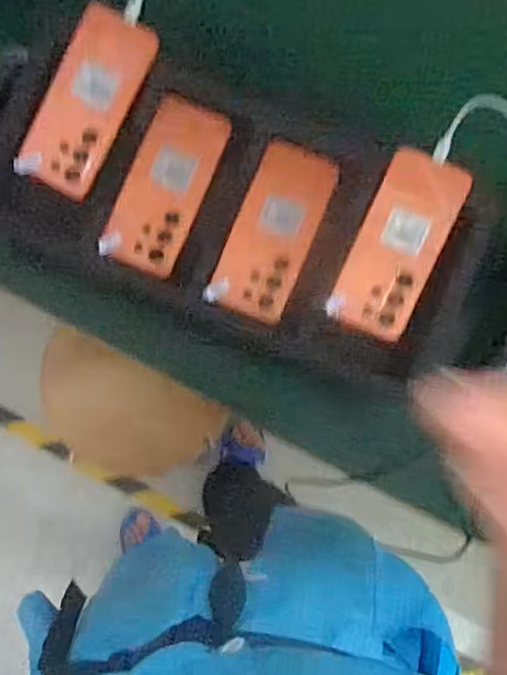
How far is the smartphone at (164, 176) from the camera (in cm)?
62.1
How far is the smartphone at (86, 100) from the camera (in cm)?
61.2
